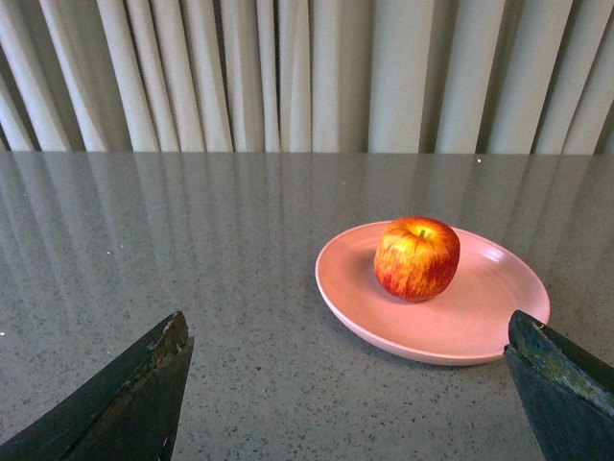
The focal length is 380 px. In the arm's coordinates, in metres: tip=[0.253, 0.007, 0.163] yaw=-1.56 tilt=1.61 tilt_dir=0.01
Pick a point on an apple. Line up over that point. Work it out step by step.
Apple: pixel (416, 258)
Spot straight below the gripper: below the image
Error right in the image ≈ 0.082 m
Error up in the image ≈ 0.179 m
Image right, in the arm's axes = (cos(yaw), sin(yaw)) = (cos(-1.56), sin(-1.56)) = (0.011, -1.000)
Image up, in the arm's axes = (-sin(yaw), cos(yaw)) = (1.000, 0.011)
Move = error right × image right + error up × image up = 0.082 × (0.011, -1.000) + 0.179 × (1.000, 0.011) = (0.180, -0.080) m
Goal = tip + move = (0.253, 0.007) + (0.180, -0.080) = (0.433, -0.073) m
Length of the move = √(0.180² + (-0.080)²) = 0.197 m
Lined up already (within 0.02 m)? 0.197 ≥ 0.02, so no
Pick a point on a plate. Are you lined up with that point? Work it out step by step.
Plate: pixel (481, 326)
Spot straight below the gripper: below the image
Error right in the image ≈ 0.139 m
Error up in the image ≈ 0.163 m
Image right, in the arm's axes = (cos(yaw), sin(yaw)) = (cos(-1.56), sin(-1.56)) = (0.011, -1.000)
Image up, in the arm's axes = (-sin(yaw), cos(yaw)) = (1.000, 0.011)
Move = error right × image right + error up × image up = 0.139 × (0.011, -1.000) + 0.163 × (1.000, 0.011) = (0.165, -0.137) m
Goal = tip + move = (0.253, 0.007) + (0.165, -0.137) = (0.418, -0.130) m
Length of the move = √(0.165² + (-0.137)²) = 0.214 m
Lined up (within 0.02 m)? 0.214 ≥ 0.02, so no
